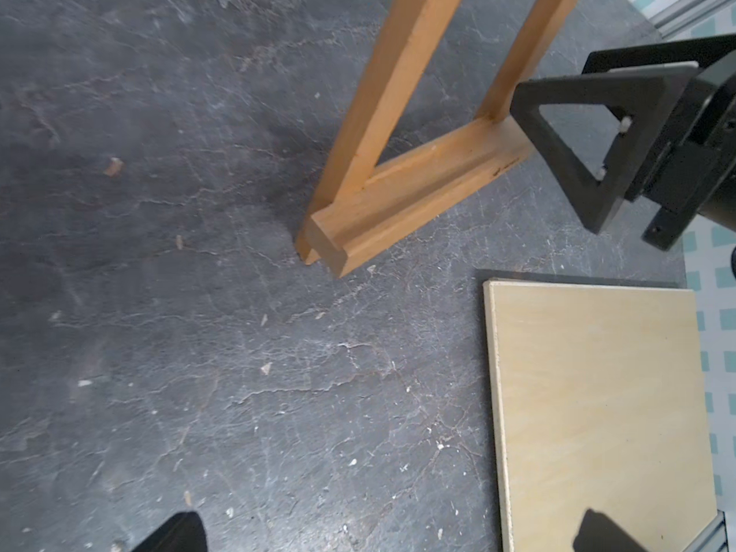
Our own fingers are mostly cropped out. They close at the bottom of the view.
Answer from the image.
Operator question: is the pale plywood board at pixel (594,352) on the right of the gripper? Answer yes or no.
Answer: yes
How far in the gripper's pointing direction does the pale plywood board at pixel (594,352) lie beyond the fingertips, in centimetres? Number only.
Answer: 26.6
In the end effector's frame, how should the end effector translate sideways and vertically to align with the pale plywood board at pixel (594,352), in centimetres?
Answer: 20.7 right and 11.5 down
